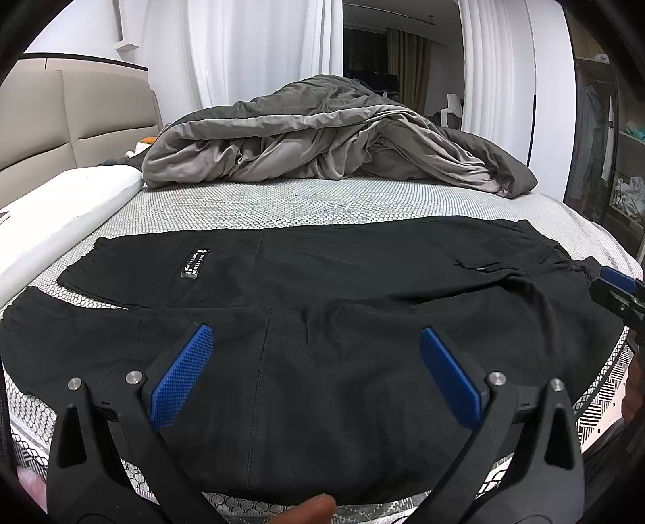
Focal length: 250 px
Operator: How far does the spot at [483, 394] lie from the point of view of this shot? [millimeters] Answer in JSON.
Robot: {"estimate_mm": 58}
Operator: How far does the spot at [454, 132] lie from the point of view of this shot? [millimeters] Answer in JSON.
Robot: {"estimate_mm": 769}
Operator: How far does the spot at [491, 145] lie from the point of view of this shot? [millimeters] Answer in JSON.
Robot: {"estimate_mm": 719}
